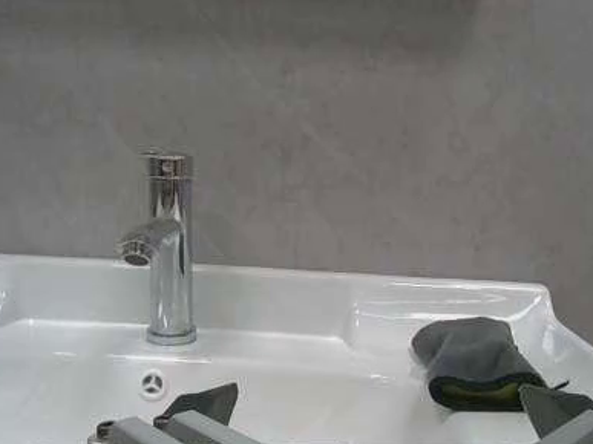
Q1. Need to know if the surface at (314, 366) is further from the camera than the surface at (465, 420). Return a boolean.
A1. true

Q2. Judging from the image, how far is the surface at (314, 366) from the surface at (163, 137)?
A2. 30.2 centimetres

Q3. distance from the surface at (95, 303) to the surface at (264, 124)?
A3. 26.9 centimetres

